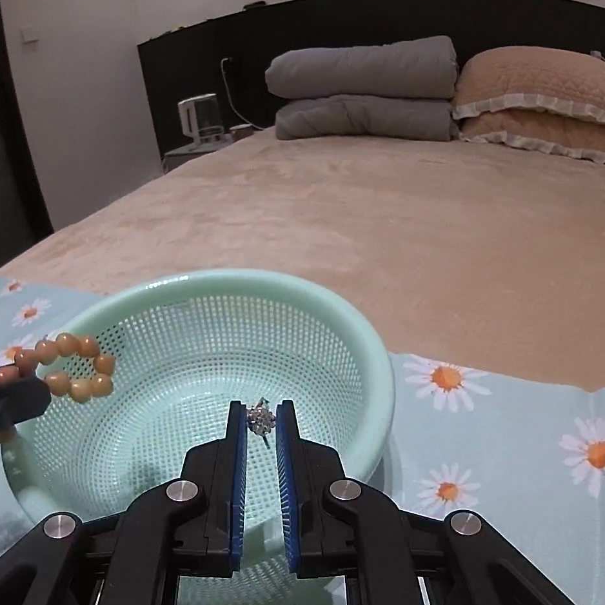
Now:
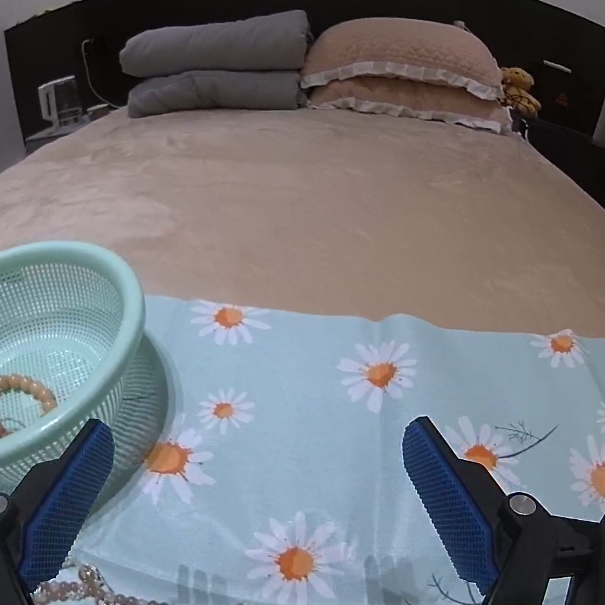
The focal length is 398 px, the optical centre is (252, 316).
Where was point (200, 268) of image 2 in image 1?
[402, 314]
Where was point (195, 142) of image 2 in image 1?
[359, 170]
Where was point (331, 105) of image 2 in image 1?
[484, 138]
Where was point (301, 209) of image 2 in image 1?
[493, 254]
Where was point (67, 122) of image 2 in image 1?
[208, 140]
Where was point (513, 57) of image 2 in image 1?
out of view
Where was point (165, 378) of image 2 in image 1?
hidden
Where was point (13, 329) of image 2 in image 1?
[183, 365]
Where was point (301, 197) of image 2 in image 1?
[488, 239]
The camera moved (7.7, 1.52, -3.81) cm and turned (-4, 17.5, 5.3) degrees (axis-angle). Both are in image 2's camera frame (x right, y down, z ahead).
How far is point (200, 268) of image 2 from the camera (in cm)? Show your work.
In image 1: (402, 314)
Lens distortion: too large to triangulate
Depth by eye ≈ 39.5 cm
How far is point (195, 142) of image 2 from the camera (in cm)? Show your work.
In image 1: (359, 170)
Lens distortion: too large to triangulate
Depth by eye ≈ 79.4 cm
